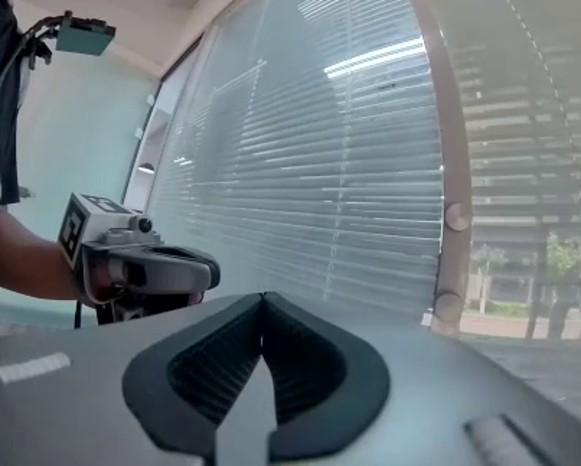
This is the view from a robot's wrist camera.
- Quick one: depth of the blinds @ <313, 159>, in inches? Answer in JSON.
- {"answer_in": 15.0}
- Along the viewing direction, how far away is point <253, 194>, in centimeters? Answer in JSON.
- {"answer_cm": 47.5}
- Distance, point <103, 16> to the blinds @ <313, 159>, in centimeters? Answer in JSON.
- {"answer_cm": 245.5}
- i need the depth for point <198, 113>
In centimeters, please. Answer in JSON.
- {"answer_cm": 72.3}
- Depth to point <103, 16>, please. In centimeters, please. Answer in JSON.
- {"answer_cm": 88.9}
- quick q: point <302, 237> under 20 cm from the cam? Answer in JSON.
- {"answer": false}
